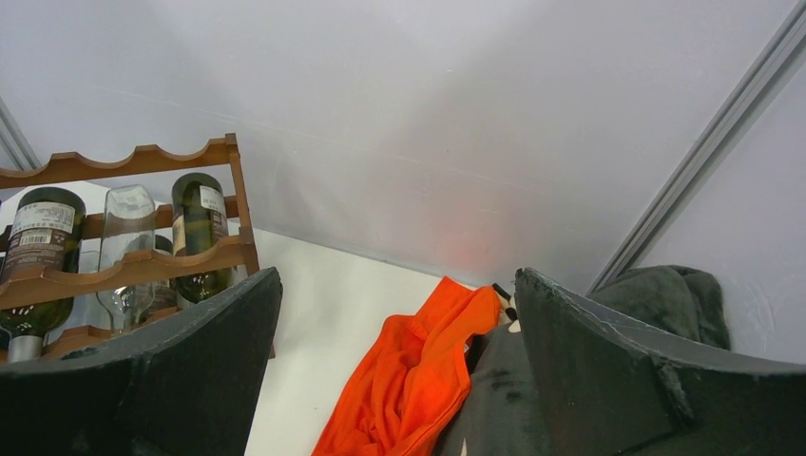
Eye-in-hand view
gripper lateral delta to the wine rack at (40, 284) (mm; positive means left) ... +358
